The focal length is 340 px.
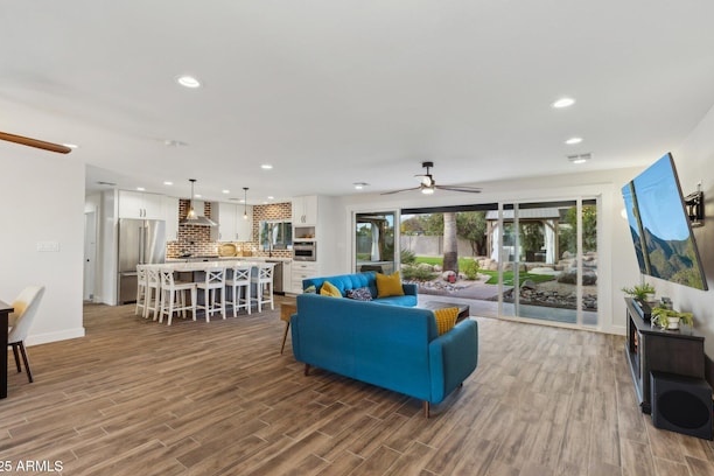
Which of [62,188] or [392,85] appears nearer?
[392,85]

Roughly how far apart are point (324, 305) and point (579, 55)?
2.60 m

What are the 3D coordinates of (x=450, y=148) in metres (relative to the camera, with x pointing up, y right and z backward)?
(1.03, 1.08, -4.00)

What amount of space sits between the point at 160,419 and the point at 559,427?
115 inches

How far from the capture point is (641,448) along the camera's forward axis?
7.47 ft

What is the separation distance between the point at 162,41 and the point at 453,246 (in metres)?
10.3

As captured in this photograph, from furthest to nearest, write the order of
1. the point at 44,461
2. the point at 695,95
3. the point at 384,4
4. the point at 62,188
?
the point at 62,188, the point at 695,95, the point at 44,461, the point at 384,4

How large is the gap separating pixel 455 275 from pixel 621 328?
586cm

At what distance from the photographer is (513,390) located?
124 inches

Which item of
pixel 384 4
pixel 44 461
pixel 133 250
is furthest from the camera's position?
pixel 133 250

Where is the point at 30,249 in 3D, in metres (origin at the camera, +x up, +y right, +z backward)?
(-0.14, -4.04, -4.21)

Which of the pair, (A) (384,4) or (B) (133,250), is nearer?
(A) (384,4)

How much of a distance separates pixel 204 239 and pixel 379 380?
7410 millimetres

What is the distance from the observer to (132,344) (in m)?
4.34

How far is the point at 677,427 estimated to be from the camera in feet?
8.13

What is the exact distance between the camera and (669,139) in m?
3.65

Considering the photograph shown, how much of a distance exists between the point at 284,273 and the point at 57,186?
495 centimetres

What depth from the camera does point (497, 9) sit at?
1.63 m

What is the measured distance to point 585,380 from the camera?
3.38 metres

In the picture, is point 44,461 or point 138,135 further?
point 138,135

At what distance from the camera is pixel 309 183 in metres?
6.42

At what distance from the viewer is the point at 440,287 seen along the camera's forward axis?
1058cm

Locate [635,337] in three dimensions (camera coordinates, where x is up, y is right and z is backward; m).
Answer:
(-1.00, 2.79, -3.49)
